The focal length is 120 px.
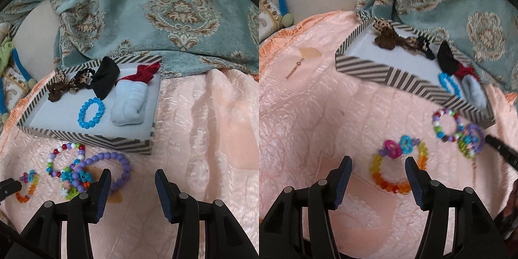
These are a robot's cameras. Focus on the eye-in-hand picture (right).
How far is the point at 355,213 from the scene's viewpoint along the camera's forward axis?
0.338ft

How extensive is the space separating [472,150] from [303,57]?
352 millimetres

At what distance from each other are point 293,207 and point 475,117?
0.276 meters

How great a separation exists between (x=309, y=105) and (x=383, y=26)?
25.5cm

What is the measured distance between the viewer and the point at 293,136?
0.328 feet

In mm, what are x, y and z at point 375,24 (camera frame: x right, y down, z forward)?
(-24, -258, 220)

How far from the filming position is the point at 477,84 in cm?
22.0

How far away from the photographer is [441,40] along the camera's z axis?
29.7 cm

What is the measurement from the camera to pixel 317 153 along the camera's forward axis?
110mm

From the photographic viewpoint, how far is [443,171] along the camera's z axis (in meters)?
0.149

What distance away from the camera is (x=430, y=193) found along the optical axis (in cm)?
7.1

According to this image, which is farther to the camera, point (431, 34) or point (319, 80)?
point (431, 34)

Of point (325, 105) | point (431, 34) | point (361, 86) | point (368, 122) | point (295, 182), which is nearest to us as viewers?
point (295, 182)

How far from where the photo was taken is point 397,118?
161 millimetres

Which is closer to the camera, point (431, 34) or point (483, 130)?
point (483, 130)

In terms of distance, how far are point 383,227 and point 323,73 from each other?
21.1 centimetres

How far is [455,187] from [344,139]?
6.39 inches

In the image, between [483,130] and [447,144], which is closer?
[447,144]

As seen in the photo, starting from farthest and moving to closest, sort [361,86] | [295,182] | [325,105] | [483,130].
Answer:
[483,130]
[361,86]
[325,105]
[295,182]

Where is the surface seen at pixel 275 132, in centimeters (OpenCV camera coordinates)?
(-12.4, 0.3, 9.3)

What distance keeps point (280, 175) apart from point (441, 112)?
23.8 cm

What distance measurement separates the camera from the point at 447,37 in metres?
0.291

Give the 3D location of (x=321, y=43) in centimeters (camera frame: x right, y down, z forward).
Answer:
(-14.7, -19.7, 19.8)
